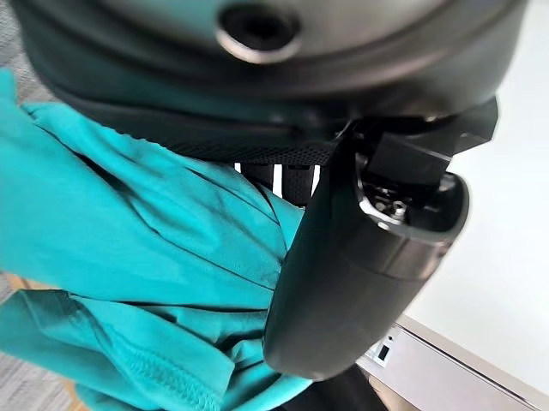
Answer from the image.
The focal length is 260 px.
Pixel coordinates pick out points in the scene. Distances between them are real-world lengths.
<question>Compute the norm of the vector from the spot at (415, 152) to the spot at (497, 129). A rough figure will do.</question>
<answer>25 inches</answer>
<question>How far does the camera sit from the spot at (455, 187)? A rough figure will do.</question>
<answer>3 inches</answer>
<question>How far is the spot at (319, 163) from where the picture was taken? A rough figure will do.</question>
<answer>4 inches</answer>
<question>From the camera, how far is the spot at (497, 129)? A rough figure will do.</question>
<answer>20 inches</answer>
